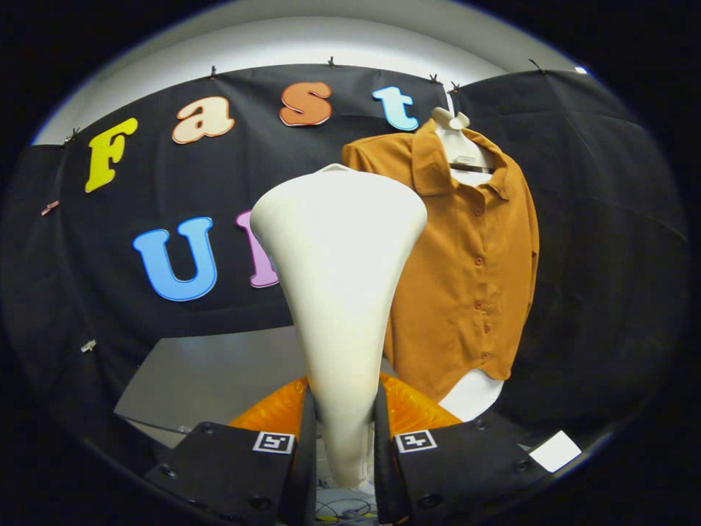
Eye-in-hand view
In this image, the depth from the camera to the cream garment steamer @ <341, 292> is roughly 0.097m.
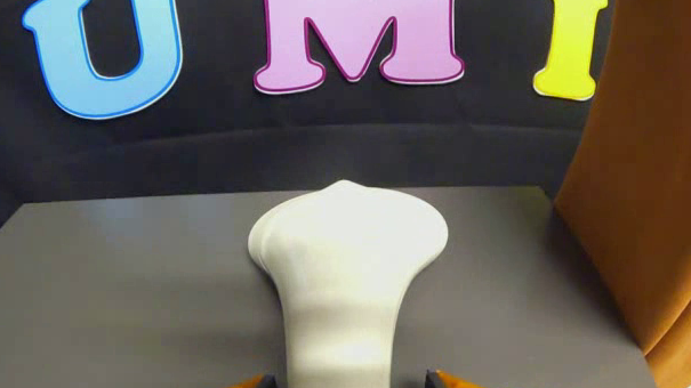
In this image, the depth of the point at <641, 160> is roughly 0.138m.
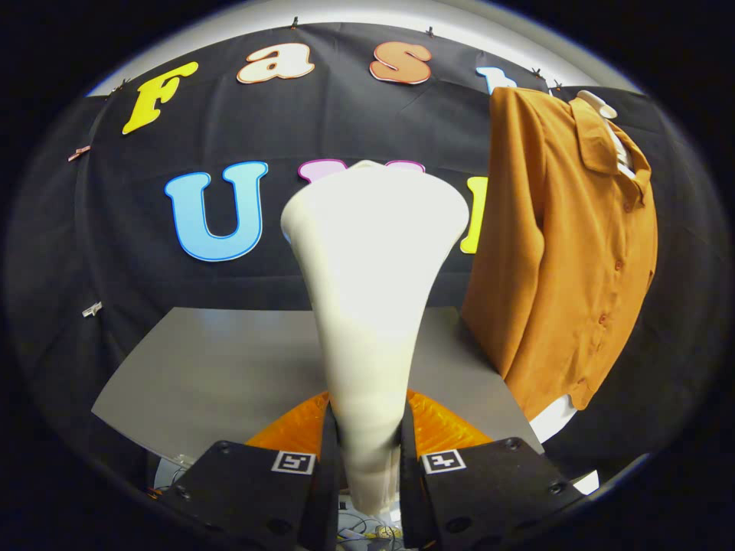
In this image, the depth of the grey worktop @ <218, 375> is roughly 0.243m.
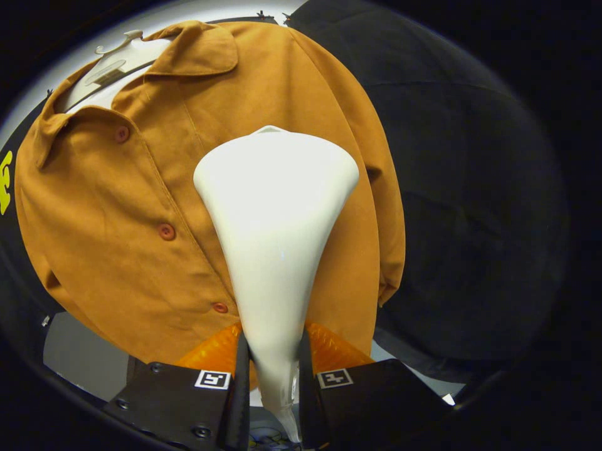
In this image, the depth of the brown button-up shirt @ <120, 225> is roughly 0.125m.
